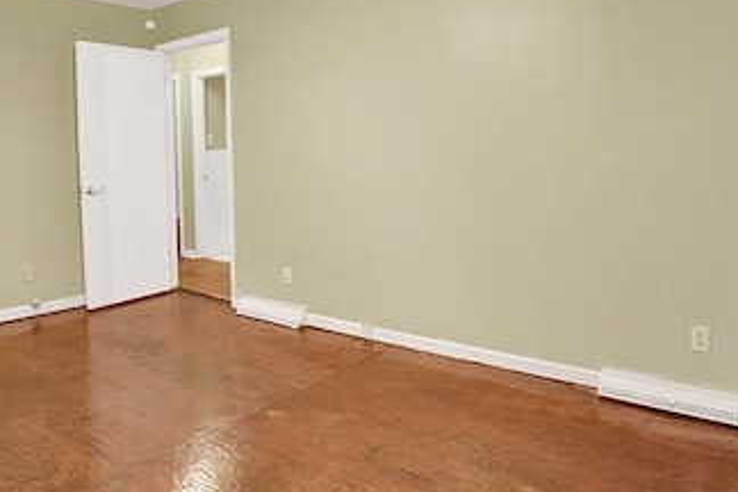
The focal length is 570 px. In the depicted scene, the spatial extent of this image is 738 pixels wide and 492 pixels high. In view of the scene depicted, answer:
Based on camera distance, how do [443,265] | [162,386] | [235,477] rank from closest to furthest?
[235,477]
[162,386]
[443,265]

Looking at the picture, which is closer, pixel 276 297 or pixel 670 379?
pixel 670 379

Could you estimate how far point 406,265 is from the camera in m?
3.76

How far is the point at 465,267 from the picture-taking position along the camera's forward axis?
11.6 ft

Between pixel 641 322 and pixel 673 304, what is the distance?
6.6 inches

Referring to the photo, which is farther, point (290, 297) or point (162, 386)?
point (290, 297)

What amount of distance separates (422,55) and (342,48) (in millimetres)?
595

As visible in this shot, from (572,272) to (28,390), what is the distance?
295 centimetres

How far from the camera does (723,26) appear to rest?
2.72 m

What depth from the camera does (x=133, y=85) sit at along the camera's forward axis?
4498mm

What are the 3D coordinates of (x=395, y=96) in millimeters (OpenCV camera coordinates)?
(137, -953, 3611)

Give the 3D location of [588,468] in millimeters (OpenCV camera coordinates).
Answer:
(810, 836, 2515)

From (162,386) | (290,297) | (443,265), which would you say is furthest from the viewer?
(290,297)

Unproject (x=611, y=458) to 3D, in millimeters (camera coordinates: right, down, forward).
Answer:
(921, 822, 2593)

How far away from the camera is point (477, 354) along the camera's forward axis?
3.59 metres

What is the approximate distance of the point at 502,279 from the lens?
11.3 feet

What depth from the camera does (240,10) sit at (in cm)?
419

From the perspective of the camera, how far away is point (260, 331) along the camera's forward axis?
4093mm

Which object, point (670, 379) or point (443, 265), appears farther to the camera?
point (443, 265)

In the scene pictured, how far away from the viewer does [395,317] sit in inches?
152

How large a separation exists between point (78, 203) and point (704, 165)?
417cm

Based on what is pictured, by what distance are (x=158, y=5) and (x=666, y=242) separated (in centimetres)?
415

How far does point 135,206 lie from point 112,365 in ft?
5.75
